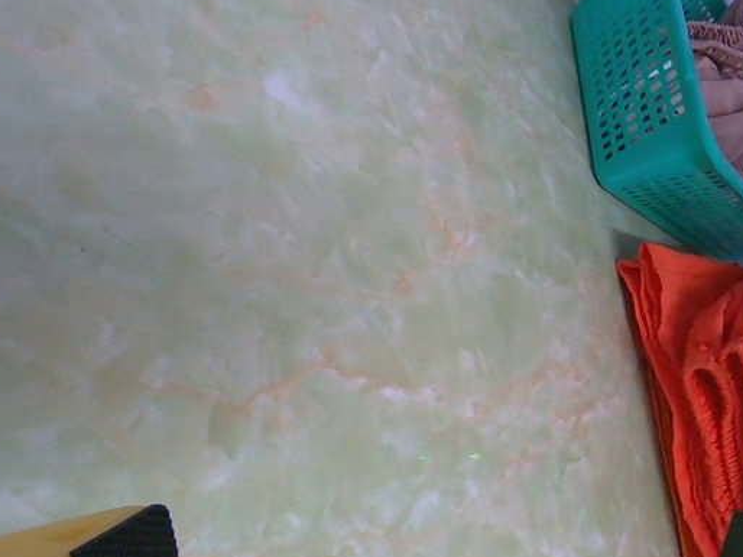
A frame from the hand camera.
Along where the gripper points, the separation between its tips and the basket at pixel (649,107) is 40.4 cm.
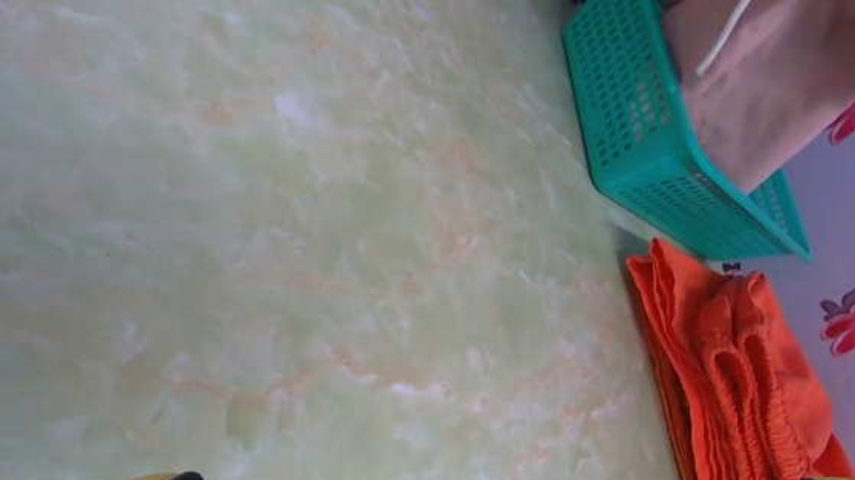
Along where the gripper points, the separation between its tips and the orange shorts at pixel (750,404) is 29.3 cm.
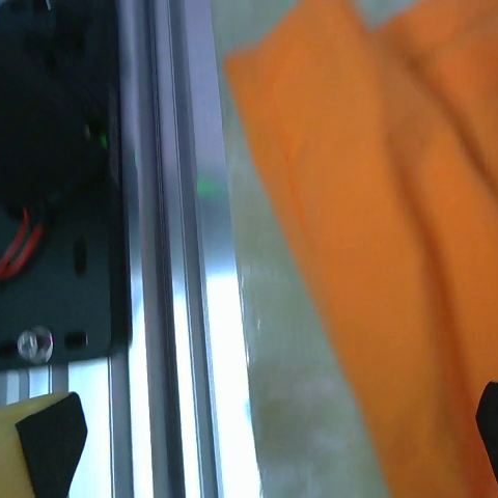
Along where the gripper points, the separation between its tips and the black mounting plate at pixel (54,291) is 8.3 cm.
